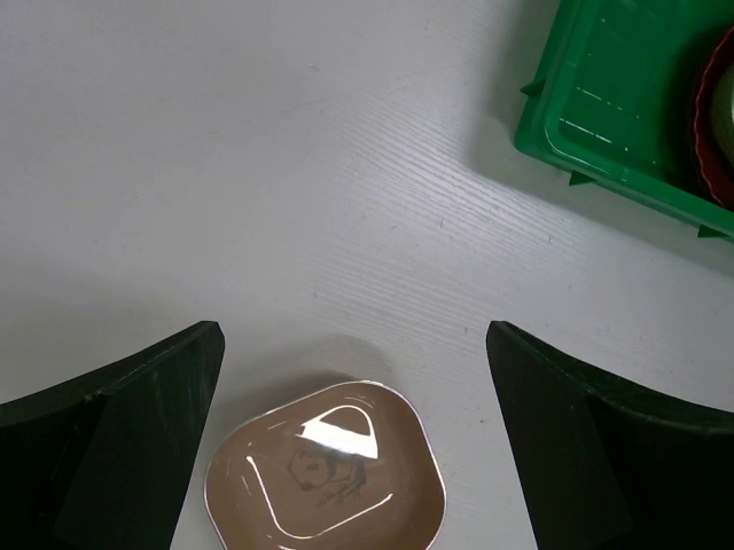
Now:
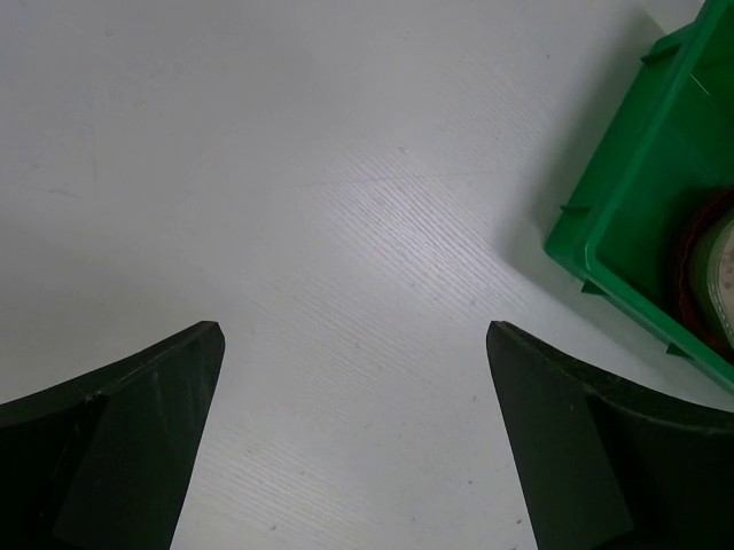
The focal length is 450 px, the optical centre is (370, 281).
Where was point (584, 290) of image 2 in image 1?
[572, 182]
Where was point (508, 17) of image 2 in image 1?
out of view
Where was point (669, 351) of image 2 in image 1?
[701, 234]
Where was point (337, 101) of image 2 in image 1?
[226, 31]
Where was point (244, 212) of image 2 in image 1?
[155, 177]
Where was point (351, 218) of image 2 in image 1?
[274, 158]
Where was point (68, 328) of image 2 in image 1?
[7, 332]
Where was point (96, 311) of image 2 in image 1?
[30, 309]
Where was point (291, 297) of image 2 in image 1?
[229, 257]
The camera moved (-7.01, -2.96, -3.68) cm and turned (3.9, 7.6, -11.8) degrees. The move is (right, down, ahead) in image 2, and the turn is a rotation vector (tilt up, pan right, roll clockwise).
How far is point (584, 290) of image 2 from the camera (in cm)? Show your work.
In image 1: (572, 182)
Lens distortion: small
Corrected for the turn = (572, 182) rotated by (-3.9, -7.6, 11.8) degrees = (514, 252)
Parallax in x = 514 - 584 = -70 px
Pixels from centre = 514 - 370 = 144 px
Depth = (focal length · move right - pixels from centre · move ahead) / parallax = (450 · (-7.01) - 144 · (-3.68)) / (-70) = (-3154.5 - (-529.92)) / (-70) = -2624.58 / (-70) = 37.5 cm
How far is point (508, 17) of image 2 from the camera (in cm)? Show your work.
In image 1: out of view, so can't triangulate
Estimated depth ≈ 34.1 cm
